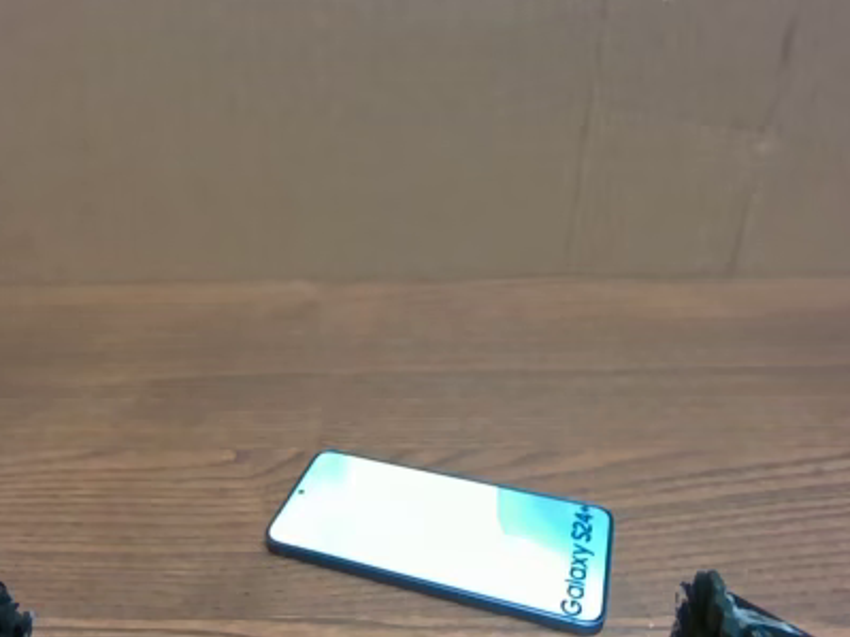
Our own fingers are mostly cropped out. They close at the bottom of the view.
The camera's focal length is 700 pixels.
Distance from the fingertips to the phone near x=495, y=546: 240mm.
